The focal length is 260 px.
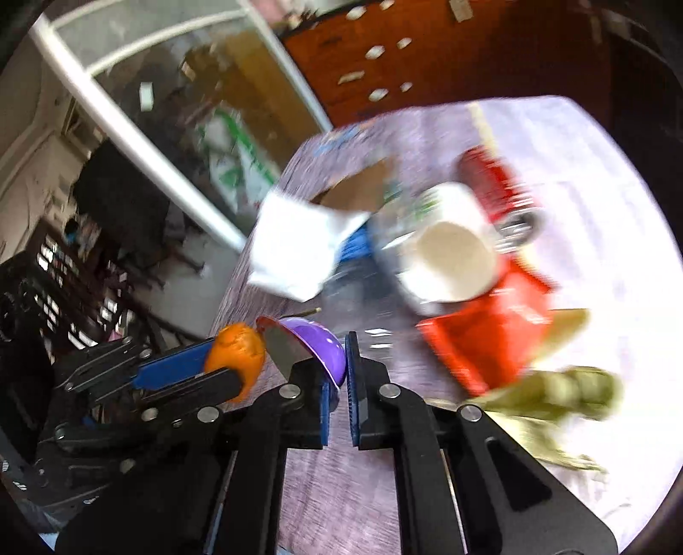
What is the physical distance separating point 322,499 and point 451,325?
176 mm

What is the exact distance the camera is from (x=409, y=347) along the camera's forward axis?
20.1 centimetres

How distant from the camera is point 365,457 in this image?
16.6cm

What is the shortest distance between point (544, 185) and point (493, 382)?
222 mm

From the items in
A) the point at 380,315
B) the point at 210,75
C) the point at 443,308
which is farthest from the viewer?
the point at 210,75

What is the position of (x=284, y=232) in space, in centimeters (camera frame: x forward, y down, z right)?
(19.4, -3.3, -4.0)

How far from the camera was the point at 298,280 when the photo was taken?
0.625 ft

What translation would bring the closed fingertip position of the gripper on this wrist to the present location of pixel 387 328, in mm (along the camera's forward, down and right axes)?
(89, 9, 42)

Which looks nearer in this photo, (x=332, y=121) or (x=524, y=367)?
(x=524, y=367)

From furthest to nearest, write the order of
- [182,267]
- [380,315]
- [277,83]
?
1. [182,267]
2. [277,83]
3. [380,315]

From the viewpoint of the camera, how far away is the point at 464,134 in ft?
1.007

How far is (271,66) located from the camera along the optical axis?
0.855 m

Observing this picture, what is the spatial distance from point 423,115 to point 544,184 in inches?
9.83

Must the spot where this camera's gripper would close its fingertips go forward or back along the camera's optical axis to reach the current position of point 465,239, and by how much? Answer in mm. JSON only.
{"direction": "forward", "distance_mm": 27}

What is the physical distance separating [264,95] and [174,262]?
52.15 inches

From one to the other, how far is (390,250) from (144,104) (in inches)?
25.34

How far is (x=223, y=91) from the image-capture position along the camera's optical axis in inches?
30.47

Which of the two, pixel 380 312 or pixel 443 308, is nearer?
pixel 443 308

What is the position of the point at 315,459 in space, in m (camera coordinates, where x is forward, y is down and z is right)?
(0.179, 0.154, -0.019)

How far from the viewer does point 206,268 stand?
53.07 inches

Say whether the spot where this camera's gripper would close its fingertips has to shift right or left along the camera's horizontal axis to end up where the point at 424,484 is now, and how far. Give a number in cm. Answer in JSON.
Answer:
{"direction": "right", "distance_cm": 1.8}

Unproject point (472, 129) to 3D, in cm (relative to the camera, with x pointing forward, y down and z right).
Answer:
(30.6, -21.4, 19.9)

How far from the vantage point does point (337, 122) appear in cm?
122.2

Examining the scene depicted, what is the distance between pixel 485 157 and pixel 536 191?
8.0 cm

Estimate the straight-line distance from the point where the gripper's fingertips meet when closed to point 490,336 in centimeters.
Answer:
10.4

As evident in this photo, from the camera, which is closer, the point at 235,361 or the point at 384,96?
the point at 235,361

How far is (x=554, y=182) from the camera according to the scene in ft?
0.672
